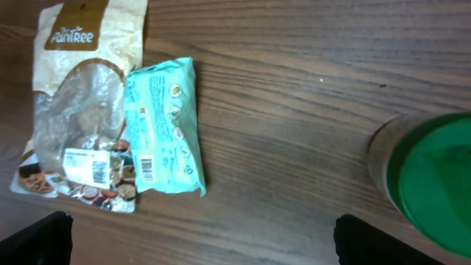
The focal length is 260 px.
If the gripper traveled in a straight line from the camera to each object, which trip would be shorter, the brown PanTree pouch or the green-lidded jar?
The green-lidded jar.
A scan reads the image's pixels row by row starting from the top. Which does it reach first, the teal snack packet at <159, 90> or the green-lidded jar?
The teal snack packet.
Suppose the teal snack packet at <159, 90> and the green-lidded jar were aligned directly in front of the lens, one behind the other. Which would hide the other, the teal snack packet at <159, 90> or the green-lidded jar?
The green-lidded jar.
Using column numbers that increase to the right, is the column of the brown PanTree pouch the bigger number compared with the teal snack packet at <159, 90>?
No.
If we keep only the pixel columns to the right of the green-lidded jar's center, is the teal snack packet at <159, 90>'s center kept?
No.
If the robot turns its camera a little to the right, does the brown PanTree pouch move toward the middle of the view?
No.
